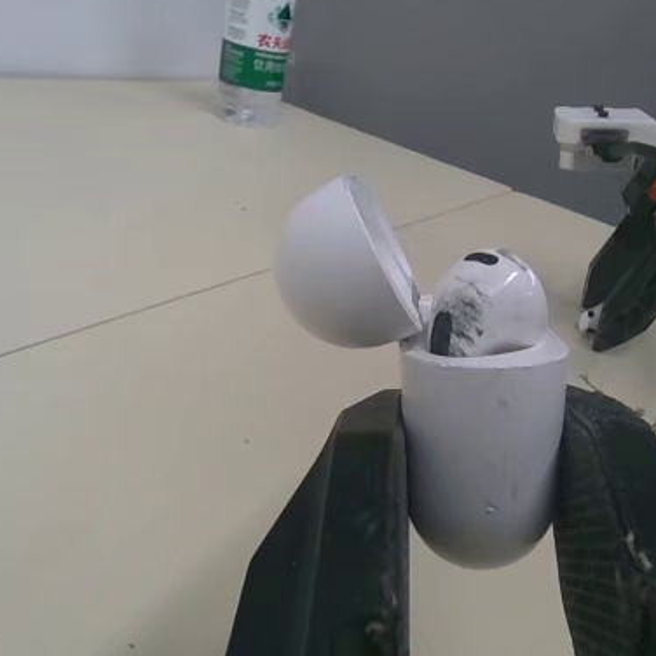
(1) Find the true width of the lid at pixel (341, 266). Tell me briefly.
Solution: The lid at pixel (341, 266) is approximately 1.5 centimetres in width.
